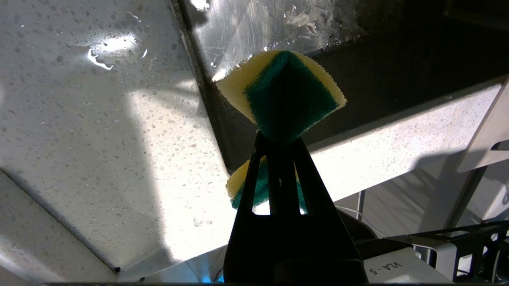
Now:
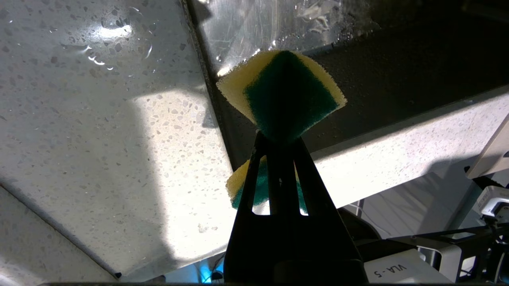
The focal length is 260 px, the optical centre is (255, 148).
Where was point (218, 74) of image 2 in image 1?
[213, 79]
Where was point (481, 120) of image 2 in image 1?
[462, 115]
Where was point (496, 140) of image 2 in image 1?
[479, 135]
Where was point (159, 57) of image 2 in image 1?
[153, 56]
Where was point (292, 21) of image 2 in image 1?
[282, 28]
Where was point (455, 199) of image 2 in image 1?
[450, 199]
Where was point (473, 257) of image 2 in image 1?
[469, 255]
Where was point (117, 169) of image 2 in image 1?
[116, 162]
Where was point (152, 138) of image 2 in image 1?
[148, 131]
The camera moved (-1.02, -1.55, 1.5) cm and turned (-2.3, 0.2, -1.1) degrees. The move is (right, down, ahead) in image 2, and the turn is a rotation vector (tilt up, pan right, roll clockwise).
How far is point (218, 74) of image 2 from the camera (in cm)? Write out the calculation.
In image 1: (213, 79)
Lens distortion: small
With the camera's turn undone = (213, 79) rotated by (2.3, -0.2, 1.1) degrees = (213, 67)
Disparity in y = 67 − 74 = -7 px, too small to triangulate
Depth ≈ 38.1 cm
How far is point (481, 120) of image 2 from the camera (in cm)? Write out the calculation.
In image 1: (462, 115)
Lens distortion: small
With the camera's turn undone = (462, 115) rotated by (2.3, -0.2, 1.1) degrees = (462, 108)
Disparity in x = 462 − 481 = -19 px
Pixels from centre = 462 − 255 = 207 px
Depth = (focal length × move right − pixels from centre × move ahead) / disparity = (260 × (-1.02) − 207 × 1.5) / (-19) = (-265.2 − 310.5) / (-19) = -575.7 / (-19) = 30.3 cm
